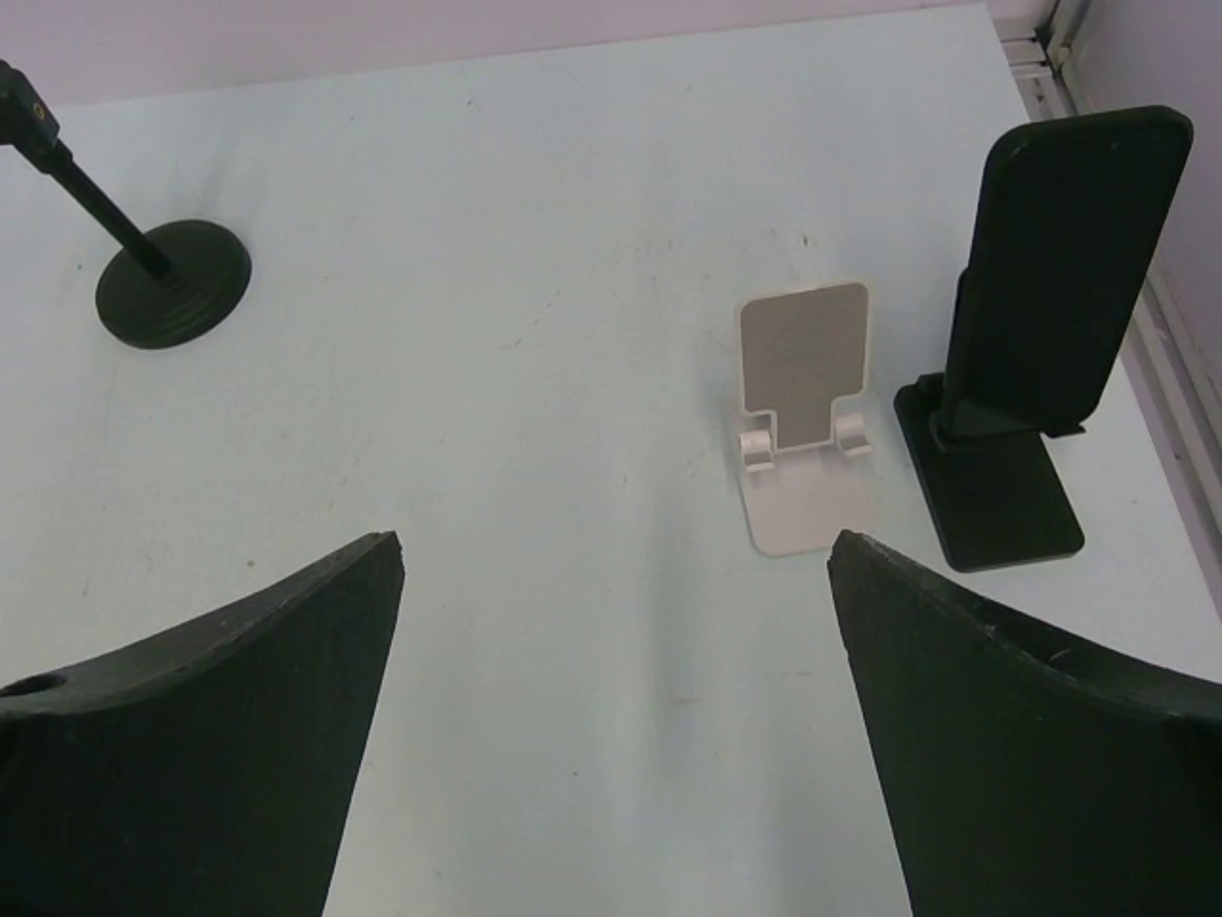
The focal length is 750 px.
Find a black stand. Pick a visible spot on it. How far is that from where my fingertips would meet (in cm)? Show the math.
Where the fingertips would meet: at (613, 548), depth ≈ 14.9 cm
Black stand: at (993, 488), depth ≈ 40.4 cm
Ahead = object depth - fingertip depth = 40.4 - 14.9 = 25.5 cm
Right of the fingertips ≈ 20.5 cm
Down from the fingertips ≈ -0.4 cm
Total distance = sqrt(ahead^2 + right^2 + down^2) = sqrt(25.5^2 + 20.5^2 + (-0.4)^2) = 32.7 cm
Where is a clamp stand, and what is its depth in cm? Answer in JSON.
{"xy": [172, 283], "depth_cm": 53.2}
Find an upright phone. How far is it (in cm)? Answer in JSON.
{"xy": [1058, 258], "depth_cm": 30.8}
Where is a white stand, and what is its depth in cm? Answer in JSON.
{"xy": [806, 411], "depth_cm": 38.0}
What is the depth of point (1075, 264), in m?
0.309
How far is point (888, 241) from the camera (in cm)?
49.6
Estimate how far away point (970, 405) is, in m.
0.357
